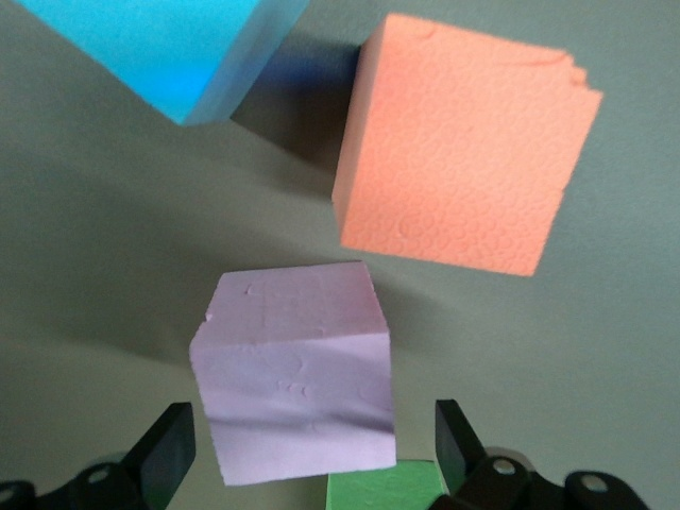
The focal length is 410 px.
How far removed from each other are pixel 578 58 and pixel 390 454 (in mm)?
163

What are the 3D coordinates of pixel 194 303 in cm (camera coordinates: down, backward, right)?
(2.1, -18.3, -6.6)

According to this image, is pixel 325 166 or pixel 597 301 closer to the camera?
pixel 325 166

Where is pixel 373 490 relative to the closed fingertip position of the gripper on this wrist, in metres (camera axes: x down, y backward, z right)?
(0.060, -0.046, 0.027)

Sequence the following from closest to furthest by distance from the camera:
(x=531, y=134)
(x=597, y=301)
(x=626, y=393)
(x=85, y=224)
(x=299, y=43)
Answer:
(x=531, y=134)
(x=299, y=43)
(x=85, y=224)
(x=597, y=301)
(x=626, y=393)

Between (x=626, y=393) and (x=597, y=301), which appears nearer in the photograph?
(x=597, y=301)

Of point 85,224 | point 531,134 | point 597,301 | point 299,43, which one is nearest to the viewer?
point 531,134

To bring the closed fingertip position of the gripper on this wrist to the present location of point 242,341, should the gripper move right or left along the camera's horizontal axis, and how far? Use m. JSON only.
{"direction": "left", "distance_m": 0.021}

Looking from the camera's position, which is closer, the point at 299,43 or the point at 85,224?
the point at 299,43

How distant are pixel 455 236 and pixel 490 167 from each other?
0.068 feet

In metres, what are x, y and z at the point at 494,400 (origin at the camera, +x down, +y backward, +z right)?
(0.074, -0.210, 0.078)

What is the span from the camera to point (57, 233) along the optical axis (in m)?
0.169

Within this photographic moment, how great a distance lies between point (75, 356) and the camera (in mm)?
190

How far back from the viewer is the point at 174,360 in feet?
0.634

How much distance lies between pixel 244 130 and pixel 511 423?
19.6cm

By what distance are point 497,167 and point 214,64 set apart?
7.7 cm

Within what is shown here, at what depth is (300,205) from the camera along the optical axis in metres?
0.169

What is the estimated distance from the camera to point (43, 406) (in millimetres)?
199

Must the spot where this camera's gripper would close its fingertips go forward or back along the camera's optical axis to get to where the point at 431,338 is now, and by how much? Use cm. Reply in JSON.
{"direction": "forward", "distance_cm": 3.2}

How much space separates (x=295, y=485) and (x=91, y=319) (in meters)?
0.138

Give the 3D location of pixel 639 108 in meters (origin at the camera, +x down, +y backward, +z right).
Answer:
(-0.058, -0.161, 0.117)

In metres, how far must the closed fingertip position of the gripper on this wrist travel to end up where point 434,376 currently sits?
0.069

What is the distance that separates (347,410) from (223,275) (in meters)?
0.078

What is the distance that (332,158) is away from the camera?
0.164 metres

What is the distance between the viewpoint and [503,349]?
199mm

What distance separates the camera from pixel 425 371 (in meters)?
0.202

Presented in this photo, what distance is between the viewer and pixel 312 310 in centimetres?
14.5
